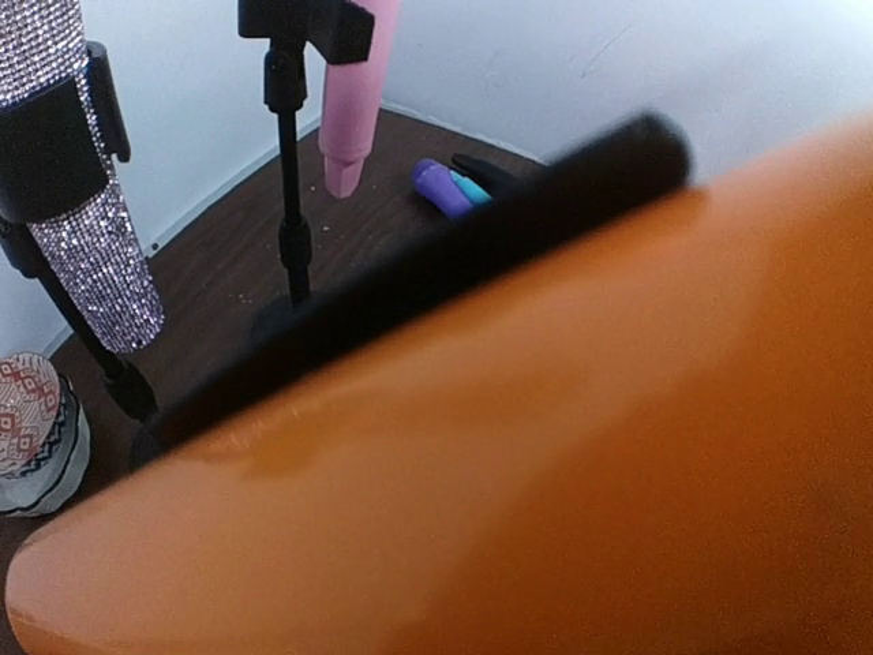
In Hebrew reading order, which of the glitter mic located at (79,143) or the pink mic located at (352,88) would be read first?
the pink mic
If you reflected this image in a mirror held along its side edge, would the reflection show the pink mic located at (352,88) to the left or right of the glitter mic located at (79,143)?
left
